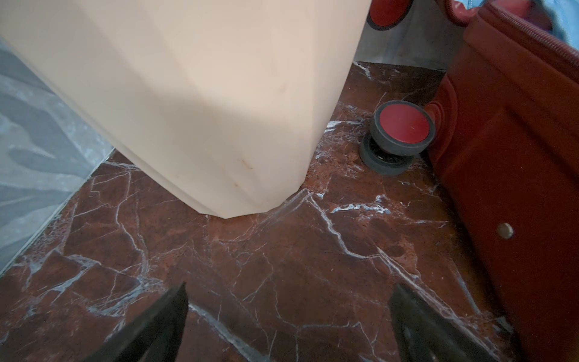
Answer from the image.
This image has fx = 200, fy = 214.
Exercise: find the lateral displacement from the fingertips to the wheel at 383,162. A rough figure will do. Around 4 inches right.
